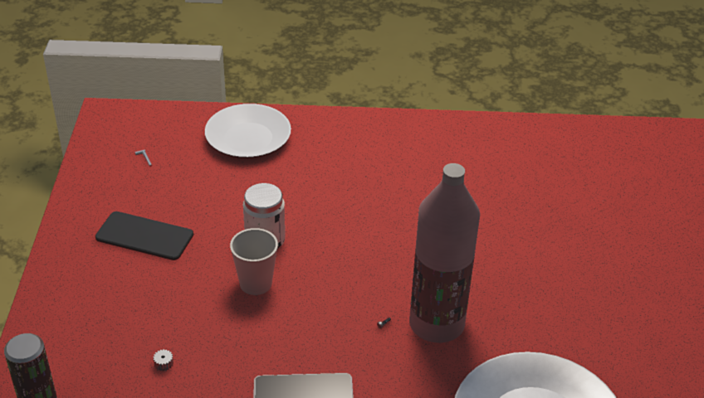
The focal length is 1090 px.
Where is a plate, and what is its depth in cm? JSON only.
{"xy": [247, 130], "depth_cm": 205.8}
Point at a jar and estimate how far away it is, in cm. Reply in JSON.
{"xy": [265, 210], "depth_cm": 175.4}
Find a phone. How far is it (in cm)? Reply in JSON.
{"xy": [144, 235], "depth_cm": 183.0}
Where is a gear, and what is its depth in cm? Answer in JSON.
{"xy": [163, 360], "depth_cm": 161.9}
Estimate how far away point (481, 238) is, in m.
1.857
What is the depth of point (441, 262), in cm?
156.5
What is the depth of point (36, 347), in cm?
147.9
